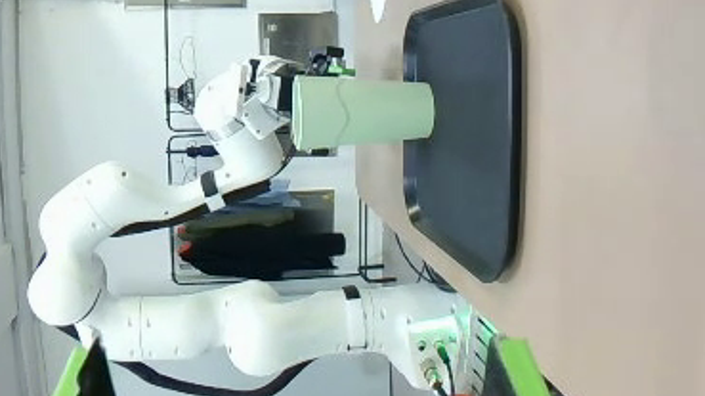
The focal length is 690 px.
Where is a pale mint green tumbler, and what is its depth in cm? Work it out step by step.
Location: (339, 108)
Edges: (363, 81), (363, 142)
Apparent size = 142 - 81 = 61 px
Real size ≈ 6.9 cm
Distance from the camera = focal length * real size / apparent size = 690 * 6.9 / 61 = 78.0 cm
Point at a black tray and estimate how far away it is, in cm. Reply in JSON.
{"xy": [461, 41], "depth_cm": 67.1}
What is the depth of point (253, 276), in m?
4.343
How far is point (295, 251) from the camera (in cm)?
435.6
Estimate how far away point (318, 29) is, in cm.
444.1
